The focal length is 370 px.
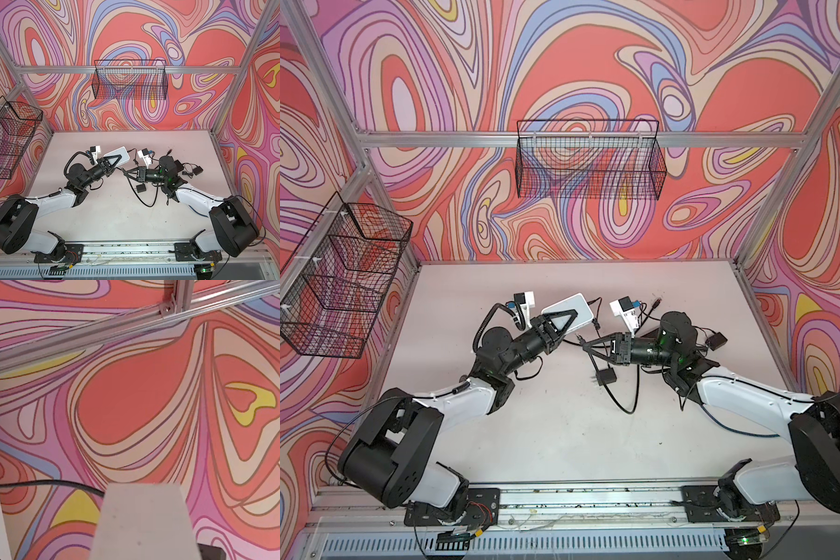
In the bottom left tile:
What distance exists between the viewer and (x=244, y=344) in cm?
81.3

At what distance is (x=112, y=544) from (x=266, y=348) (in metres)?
0.799

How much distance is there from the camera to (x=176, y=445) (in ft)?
2.484

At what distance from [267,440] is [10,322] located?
0.548 meters

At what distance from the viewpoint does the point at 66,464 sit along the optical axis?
759 mm

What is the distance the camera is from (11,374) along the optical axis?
0.819 m

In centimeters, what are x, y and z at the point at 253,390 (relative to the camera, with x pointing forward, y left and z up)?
(78.1, -23.7, 5.1)

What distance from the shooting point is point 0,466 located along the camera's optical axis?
0.764m

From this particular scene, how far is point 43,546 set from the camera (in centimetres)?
71.6

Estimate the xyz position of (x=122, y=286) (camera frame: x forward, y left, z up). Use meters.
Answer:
(0.743, 0.032, 0.233)

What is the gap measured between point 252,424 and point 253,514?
171 mm

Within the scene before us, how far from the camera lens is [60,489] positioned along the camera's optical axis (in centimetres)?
74.6

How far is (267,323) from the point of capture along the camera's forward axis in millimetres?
823

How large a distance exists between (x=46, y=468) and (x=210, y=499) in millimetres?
341

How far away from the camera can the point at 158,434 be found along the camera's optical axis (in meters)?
0.765

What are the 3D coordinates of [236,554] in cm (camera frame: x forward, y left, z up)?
(69.3, -18.8, -24.7)
